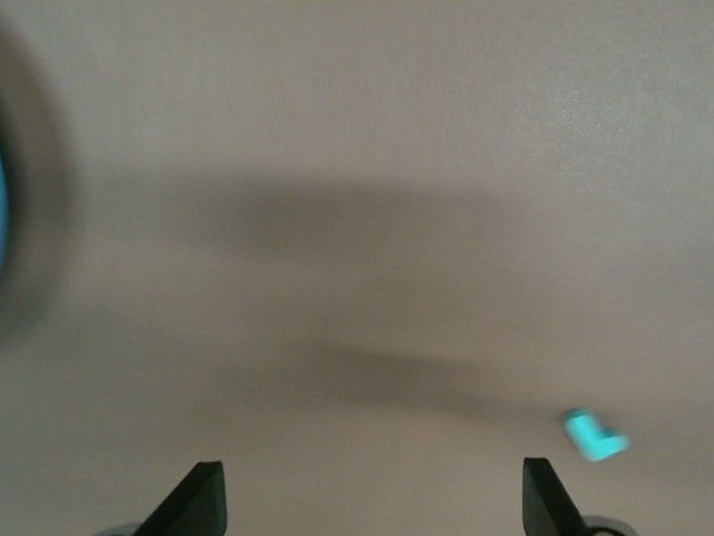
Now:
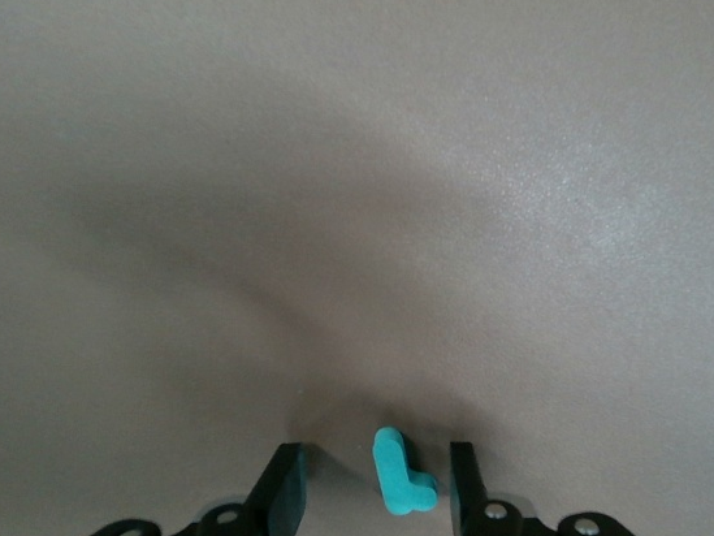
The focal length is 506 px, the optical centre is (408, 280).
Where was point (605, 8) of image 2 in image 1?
[615, 116]
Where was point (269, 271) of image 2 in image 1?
[462, 343]
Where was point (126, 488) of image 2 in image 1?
[419, 496]
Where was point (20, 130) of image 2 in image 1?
[298, 314]
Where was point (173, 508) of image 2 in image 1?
[450, 499]
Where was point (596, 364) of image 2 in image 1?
[690, 330]
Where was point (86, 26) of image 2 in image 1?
[315, 245]
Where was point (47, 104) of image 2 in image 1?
[308, 294]
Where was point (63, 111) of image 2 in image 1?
[317, 295]
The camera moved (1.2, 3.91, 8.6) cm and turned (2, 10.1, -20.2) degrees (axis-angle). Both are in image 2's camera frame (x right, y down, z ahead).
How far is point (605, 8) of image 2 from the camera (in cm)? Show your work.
Match in image 1: (615, 116)
Lens distortion: small
Corrected for the turn = (615, 116) rotated by (-2, -10.1, 20.2) degrees = (554, 205)
Disparity in y = 205 − 8 = 197 px
Pixels from centre = 205 − 280 = -75 px
Depth = (focal length × move down − pixels from centre × move ahead) ÷ disparity = (506 × 3.91 − (-75) × 8.6) ÷ 197 = (1978.46 − (-645)) ÷ 197 = 2623.46 ÷ 197 = 13.3 cm
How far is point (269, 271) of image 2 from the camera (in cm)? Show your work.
Match in image 1: (462, 343)
Lens distortion: small
Corrected for the turn = (462, 343) rotated by (-2, -10.1, 20.2) degrees = (346, 360)
Disparity in y = 360 − 271 = 89 px
Pixels from centre = 360 − 280 = 80 px
Depth = (focal length × move down − pixels from centre × move ahead) ÷ disparity = (506 × 3.91 − 80 × 8.6) ÷ 89 = (1978.46 − 688) ÷ 89 = 1290.46 ÷ 89 = 14.5 cm
